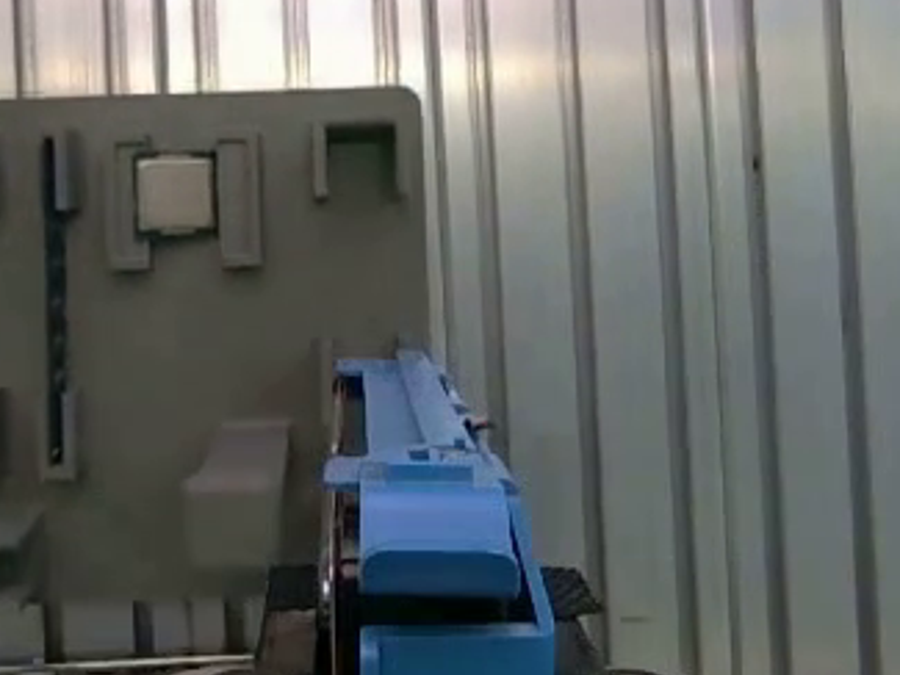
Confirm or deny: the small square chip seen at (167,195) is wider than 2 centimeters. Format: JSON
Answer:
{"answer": true}
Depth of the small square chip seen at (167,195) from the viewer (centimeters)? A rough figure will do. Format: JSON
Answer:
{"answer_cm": 47}
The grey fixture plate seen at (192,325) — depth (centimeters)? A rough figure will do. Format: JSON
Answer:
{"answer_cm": 47}
